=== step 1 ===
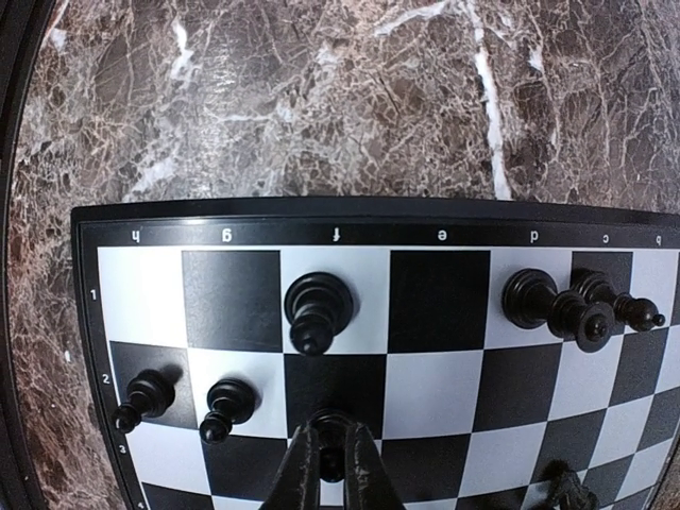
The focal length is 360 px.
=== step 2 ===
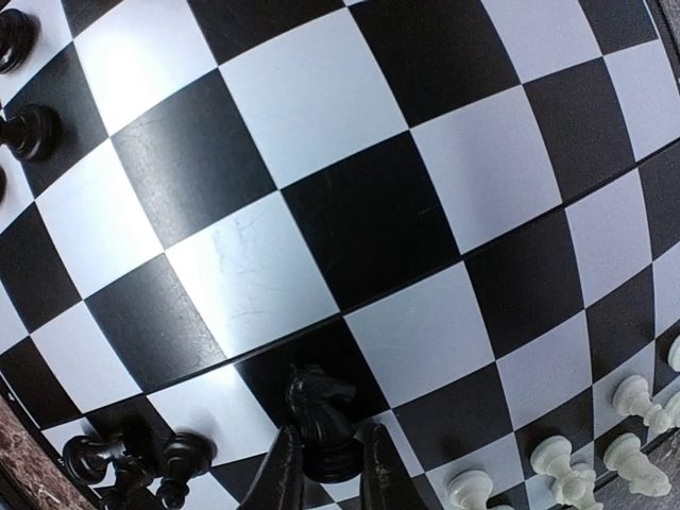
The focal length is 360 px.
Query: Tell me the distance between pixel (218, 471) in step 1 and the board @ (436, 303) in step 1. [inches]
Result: About 3.8 in.
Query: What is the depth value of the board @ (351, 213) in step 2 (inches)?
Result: About 3.1 in.
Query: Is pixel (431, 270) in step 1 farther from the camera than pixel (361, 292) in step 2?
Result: Yes.
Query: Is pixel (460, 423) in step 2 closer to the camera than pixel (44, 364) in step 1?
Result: Yes.
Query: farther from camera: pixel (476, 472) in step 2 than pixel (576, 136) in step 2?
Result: Yes.
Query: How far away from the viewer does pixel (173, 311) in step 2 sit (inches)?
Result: About 3.3 in.
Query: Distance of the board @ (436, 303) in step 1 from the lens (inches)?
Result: About 4.2 in.
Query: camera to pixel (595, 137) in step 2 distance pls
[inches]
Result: About 3.0 in.
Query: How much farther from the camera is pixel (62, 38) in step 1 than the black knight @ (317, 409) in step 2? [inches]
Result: 1.2 in.
